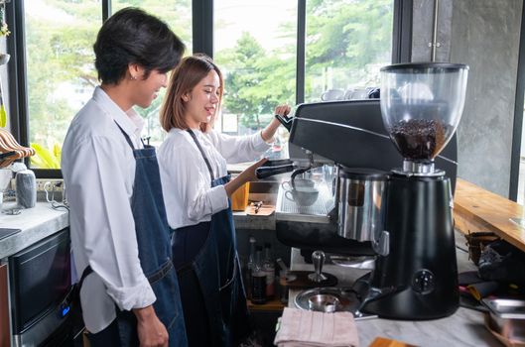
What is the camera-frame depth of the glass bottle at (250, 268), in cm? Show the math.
Edges: (253, 236), (247, 297)
True span parallel to the image plane ≈ 33.8 cm
Span in the image = √((253 - 247)² + (297 - 236)²) = 61 px
Focal length ≈ 470 px
Distance = focal length × true span / span in the image = 470 × 33.8 / 61 = 260.4 cm
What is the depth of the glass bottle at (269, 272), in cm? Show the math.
Edges: (266, 246), (272, 297)
True span parallel to the image plane ≈ 27.8 cm
Span in the image = √((272 - 266)² + (297 - 246)²) = 51 px
Distance = focal length × true span / span in the image = 470 × 27.8 / 51 = 256.2 cm
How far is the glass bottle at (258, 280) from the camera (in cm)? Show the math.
Edges: (257, 249), (259, 304)
True span parallel to the image plane ≈ 29.2 cm
Span in the image = √((259 - 257)² + (304 - 249)²) = 55 px
Distance = focal length × true span / span in the image = 470 × 29.2 / 55 = 249.5 cm
